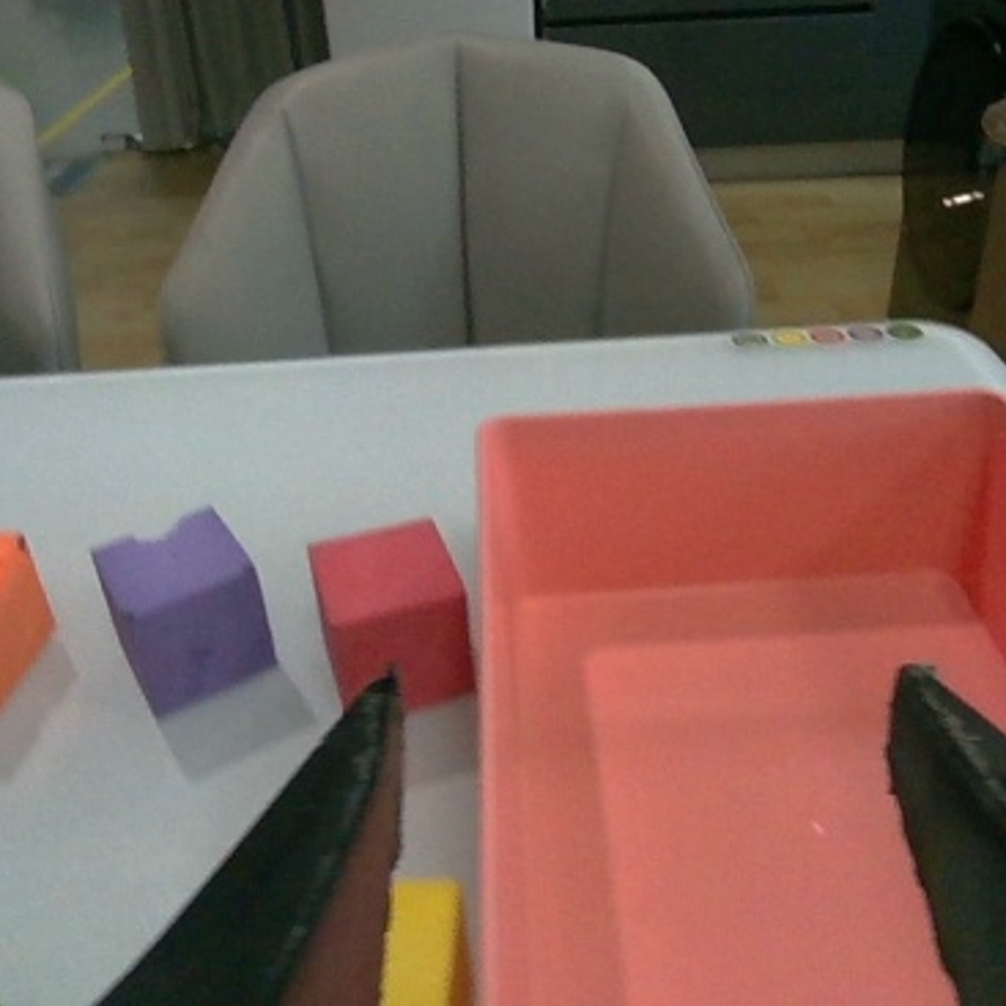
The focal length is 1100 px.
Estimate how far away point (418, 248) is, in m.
0.95
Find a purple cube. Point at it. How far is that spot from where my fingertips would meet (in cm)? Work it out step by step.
Where the fingertips would meet: pixel (594, 696), depth ≈ 10.0 cm
Purple cube: pixel (182, 590), depth ≈ 46.6 cm
Ahead = object depth - fingertip depth = 46.6 - 10.0 = 36.6 cm
Right of the fingertips ≈ -14.8 cm
Down from the fingertips ≈ 3.7 cm
Straight-line distance = sqrt(ahead^2 + right^2 + down^2) = sqrt(36.6^2 + (-14.8)^2 + 3.7^2) = 39.7 cm
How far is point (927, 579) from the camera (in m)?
0.54
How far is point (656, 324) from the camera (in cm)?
90.5
